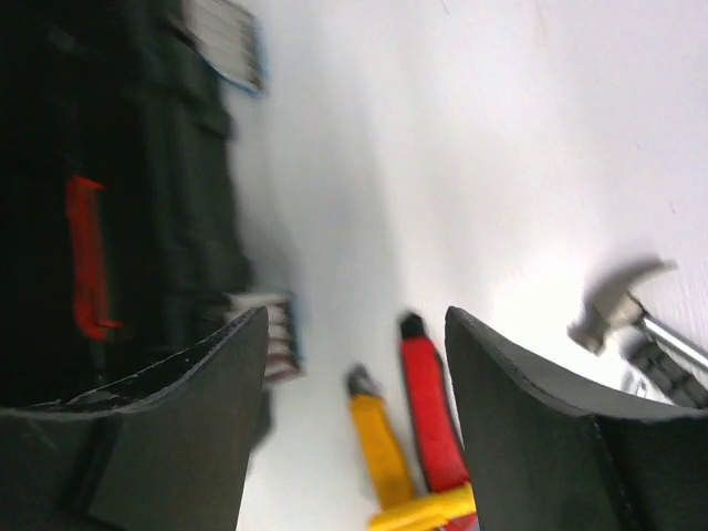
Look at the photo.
tool tip to the hammer along axis (meters) = 0.08
the hammer left-right offset (meters; use signs: + is right) = 0.18
